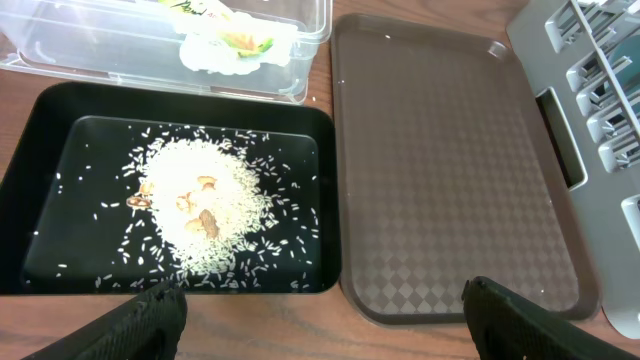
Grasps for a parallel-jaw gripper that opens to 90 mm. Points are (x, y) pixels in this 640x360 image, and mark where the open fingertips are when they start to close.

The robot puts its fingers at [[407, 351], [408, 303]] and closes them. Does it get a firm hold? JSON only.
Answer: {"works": true}

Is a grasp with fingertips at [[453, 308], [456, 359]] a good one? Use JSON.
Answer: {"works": false, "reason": "off_balance"}

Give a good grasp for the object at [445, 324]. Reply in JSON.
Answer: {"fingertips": [[406, 310], [406, 342]]}

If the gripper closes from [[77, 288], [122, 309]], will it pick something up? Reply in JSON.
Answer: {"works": false, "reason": "slips"}

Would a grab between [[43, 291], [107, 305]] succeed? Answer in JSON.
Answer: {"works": false, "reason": "finger_hits_object"}

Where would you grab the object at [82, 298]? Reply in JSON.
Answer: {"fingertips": [[88, 317], [96, 281]]}

